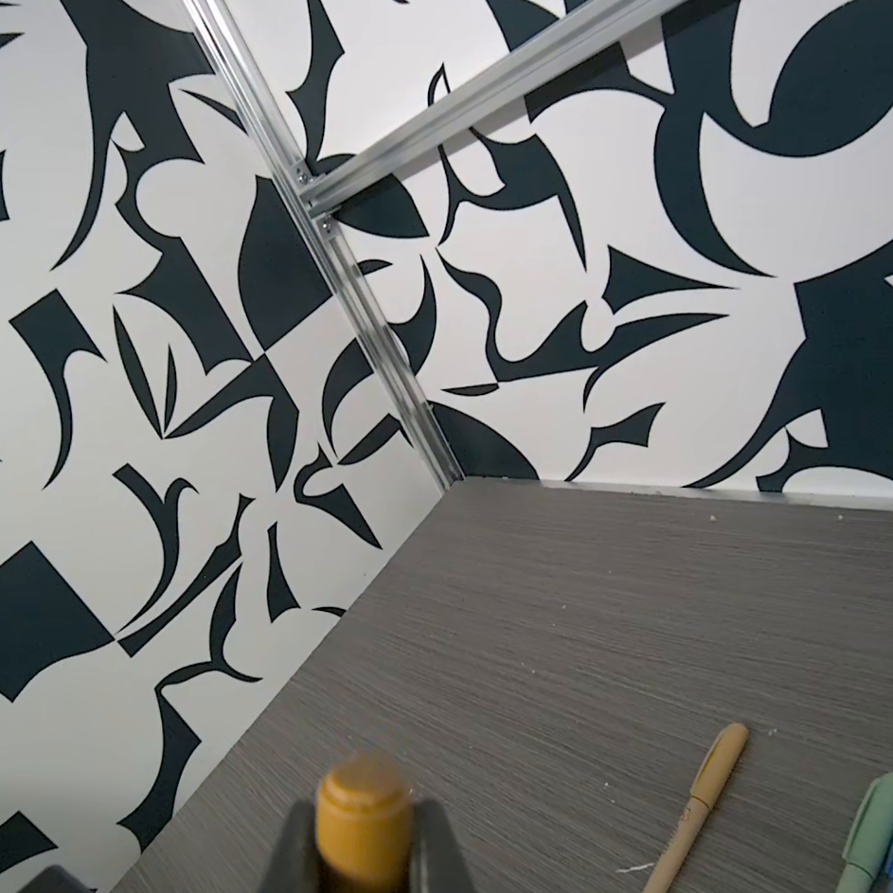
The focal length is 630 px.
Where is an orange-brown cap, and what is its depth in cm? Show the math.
Pixel: (365, 809)
Edge pixels: (316, 822), (411, 822)
Size in the image = 411 - 316 = 95 px
Physical size ~ 1.2 cm
Depth = focal length * physical size / size in the image = 630 * 1.2 / 95 = 8.0 cm
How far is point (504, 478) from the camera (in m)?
0.863
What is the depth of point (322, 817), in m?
0.081
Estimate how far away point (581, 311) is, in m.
0.640
